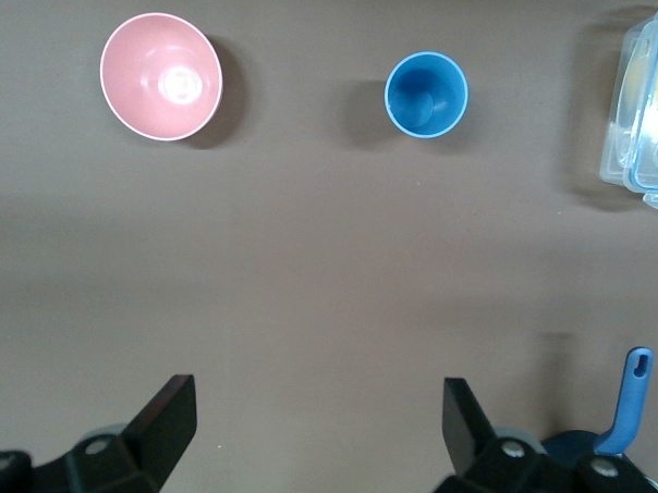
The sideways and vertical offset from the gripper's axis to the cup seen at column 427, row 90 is 0.11 metres right and 0.19 metres up.
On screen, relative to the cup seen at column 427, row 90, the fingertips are lower.
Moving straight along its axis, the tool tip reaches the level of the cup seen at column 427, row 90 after 0.36 metres.
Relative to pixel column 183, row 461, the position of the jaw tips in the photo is higher.
